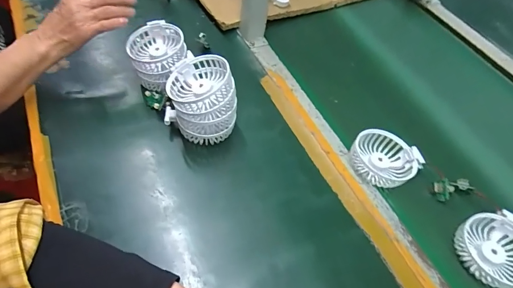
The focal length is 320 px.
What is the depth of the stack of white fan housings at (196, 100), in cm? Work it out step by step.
Endpoints: (203, 54), (203, 145)
True size ~ 13.5 cm
Apparent size = 145 - 54 = 91 px
Depth = focal length * true size / apparent size = 320 * 13.5 / 91 = 47.5 cm
